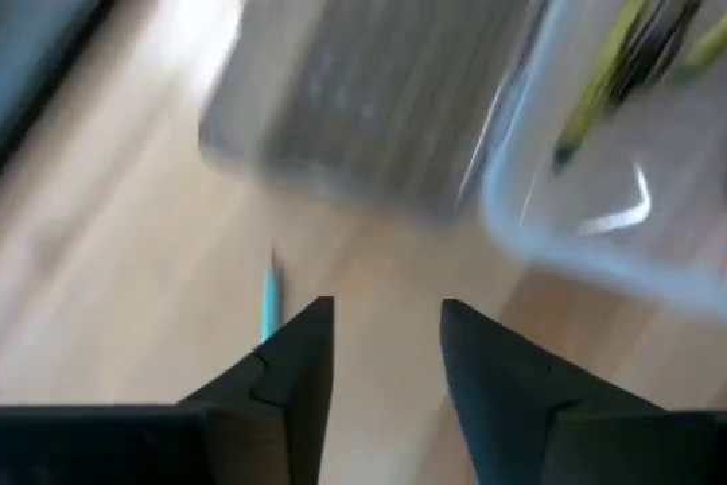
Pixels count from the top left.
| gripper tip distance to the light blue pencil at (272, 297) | 10.6cm. |
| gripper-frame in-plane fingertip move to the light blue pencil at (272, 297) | Left 4.9cm and down 3.6cm. |
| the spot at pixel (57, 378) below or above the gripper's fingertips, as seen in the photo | Below. |
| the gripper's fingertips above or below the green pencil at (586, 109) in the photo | Below. |
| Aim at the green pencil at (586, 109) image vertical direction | Up. |
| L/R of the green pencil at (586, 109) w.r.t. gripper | Right. |
